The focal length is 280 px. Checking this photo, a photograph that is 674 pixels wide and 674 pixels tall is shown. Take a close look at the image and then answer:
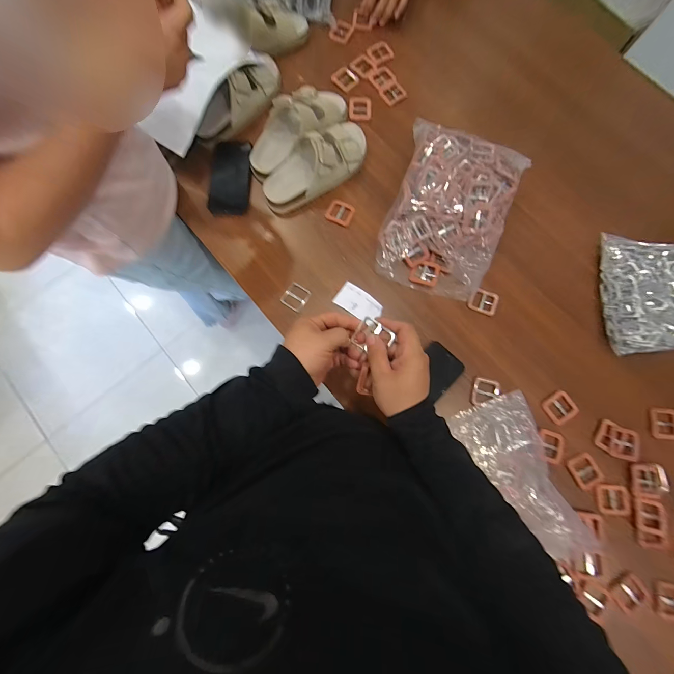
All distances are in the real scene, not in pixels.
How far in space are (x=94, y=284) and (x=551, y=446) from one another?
5.521ft

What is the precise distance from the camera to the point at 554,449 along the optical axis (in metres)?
0.496

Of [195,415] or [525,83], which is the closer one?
[195,415]

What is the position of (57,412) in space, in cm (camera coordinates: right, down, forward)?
(-114.7, 31.0, 116.4)

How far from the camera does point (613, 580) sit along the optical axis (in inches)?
18.12

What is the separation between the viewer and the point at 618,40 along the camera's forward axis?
88.8 cm

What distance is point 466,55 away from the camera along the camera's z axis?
656 millimetres

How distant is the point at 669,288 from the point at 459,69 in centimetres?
63.2

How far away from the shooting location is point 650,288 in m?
0.489

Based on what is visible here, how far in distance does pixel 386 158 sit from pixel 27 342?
5.235ft

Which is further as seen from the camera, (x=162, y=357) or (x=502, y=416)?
(x=162, y=357)

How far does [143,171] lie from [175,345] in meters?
0.907

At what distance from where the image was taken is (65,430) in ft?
3.783

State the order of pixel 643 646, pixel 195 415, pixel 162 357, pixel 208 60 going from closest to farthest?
1. pixel 195 415
2. pixel 643 646
3. pixel 208 60
4. pixel 162 357

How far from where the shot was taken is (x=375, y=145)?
0.597 metres

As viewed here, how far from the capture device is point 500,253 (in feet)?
1.883

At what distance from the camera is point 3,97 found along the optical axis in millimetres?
297

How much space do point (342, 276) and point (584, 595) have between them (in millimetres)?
667

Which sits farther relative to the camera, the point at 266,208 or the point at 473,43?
the point at 473,43

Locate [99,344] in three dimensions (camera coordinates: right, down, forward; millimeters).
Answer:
(-1050, 35, 1253)

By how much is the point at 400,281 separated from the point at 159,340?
1.129 metres

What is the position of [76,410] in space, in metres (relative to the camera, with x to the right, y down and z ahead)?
(-1.083, 0.305, 1.179)

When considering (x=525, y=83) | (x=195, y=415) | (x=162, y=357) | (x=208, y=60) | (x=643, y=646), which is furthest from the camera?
(x=162, y=357)
